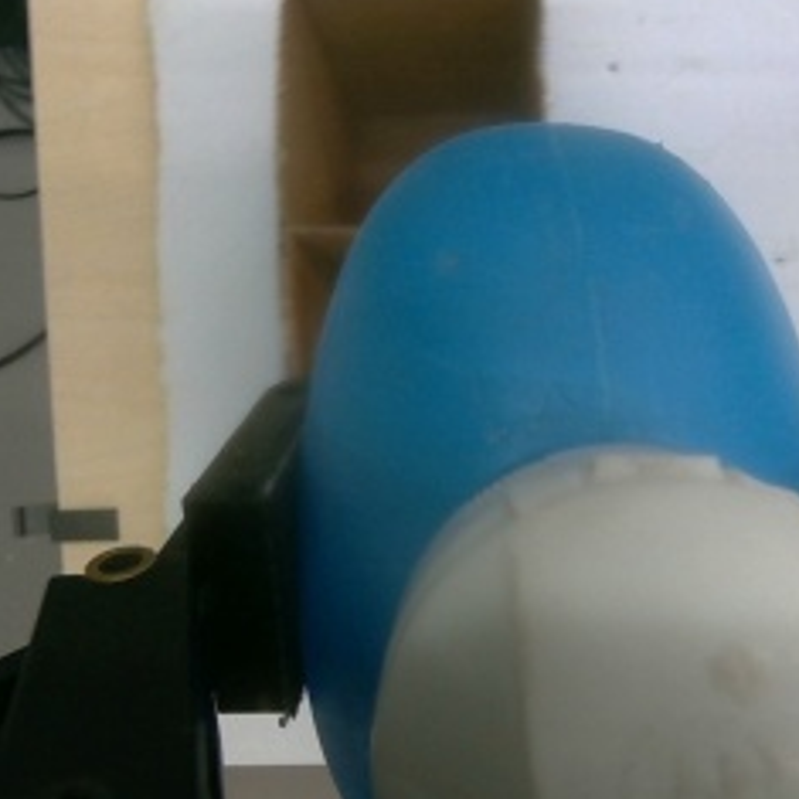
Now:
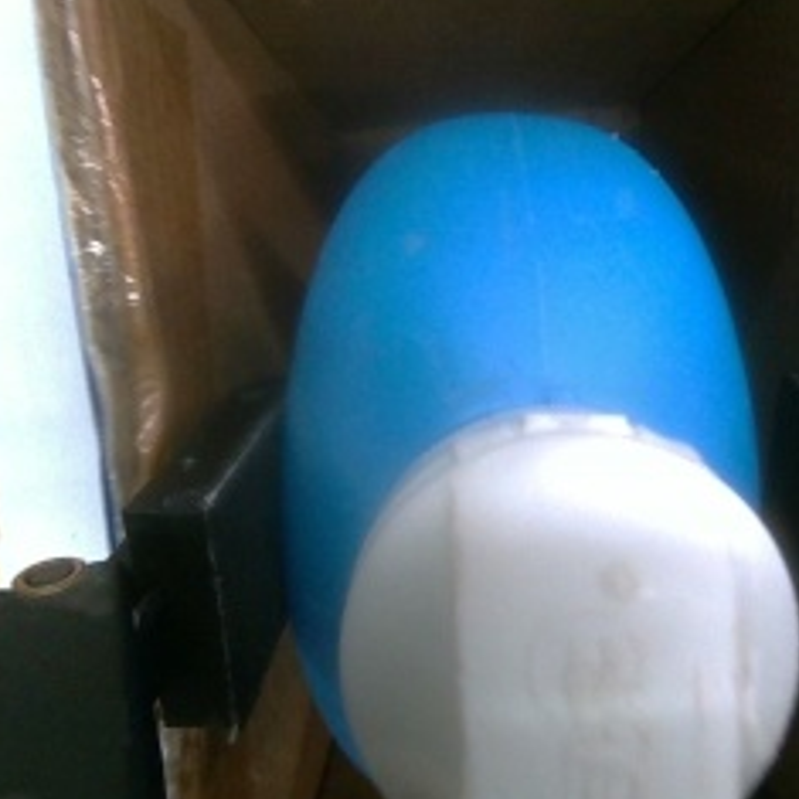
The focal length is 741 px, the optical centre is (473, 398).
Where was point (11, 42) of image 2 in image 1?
[197, 226]
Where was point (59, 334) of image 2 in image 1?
[209, 377]
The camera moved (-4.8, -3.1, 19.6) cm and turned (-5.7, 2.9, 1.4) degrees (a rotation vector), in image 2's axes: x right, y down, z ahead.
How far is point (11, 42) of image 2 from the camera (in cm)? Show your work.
Match in image 1: (197, 226)
Lens distortion: small
Corrected for the turn = (197, 226) rotated by (5.7, -2.9, -1.4) degrees = (139, 149)
Shift in x = 139 - 11 = 128 px
Pixels from centre = 139 - 473 = -334 px
Depth = (focal length * move right - pixels from centre * move ahead) / shift = (741 * (-4.8) - (-334) * 19.6) / 128 = (-3556.8 - (-6546.4)) / 128 = 2989.6 / 128 = 23.4 cm
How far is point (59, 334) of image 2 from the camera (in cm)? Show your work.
Match in image 1: (209, 377)
Lens distortion: small
Corrected for the turn = (209, 377) rotated by (5.7, -2.9, -1.4) degrees = (162, 309)
Shift in x = 162 - 59 = 103 px
Pixels from centre = 162 - 473 = -311 px
Depth = (focal length * move right - pixels from centre * move ahead) / shift = (741 * (-4.8) - (-311) * 19.6) / 103 = (-3556.8 - (-6095.6)) / 103 = 2538.8 / 103 = 24.6 cm
